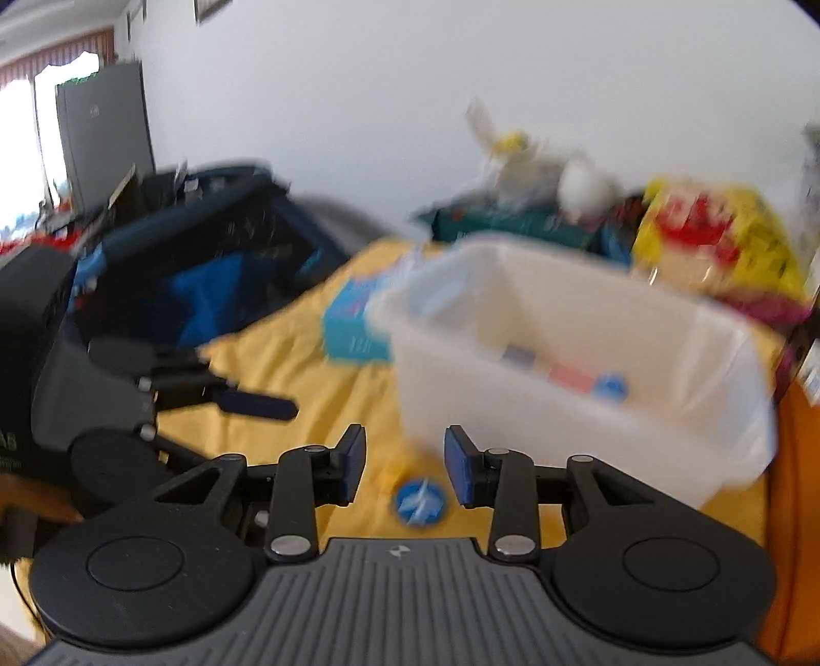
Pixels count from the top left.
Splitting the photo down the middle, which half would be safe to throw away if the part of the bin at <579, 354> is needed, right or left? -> Left.
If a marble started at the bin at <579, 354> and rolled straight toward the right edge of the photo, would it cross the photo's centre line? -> No.
